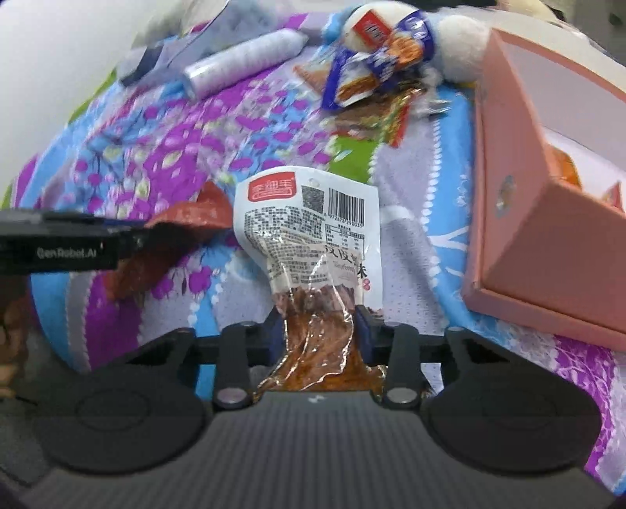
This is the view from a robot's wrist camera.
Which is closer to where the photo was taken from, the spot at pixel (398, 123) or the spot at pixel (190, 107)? spot at pixel (398, 123)
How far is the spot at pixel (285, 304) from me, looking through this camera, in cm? 13.5
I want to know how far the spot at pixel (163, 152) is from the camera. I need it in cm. 28.8
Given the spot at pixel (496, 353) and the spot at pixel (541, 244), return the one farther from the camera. spot at pixel (541, 244)
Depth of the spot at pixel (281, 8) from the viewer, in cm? 39.5
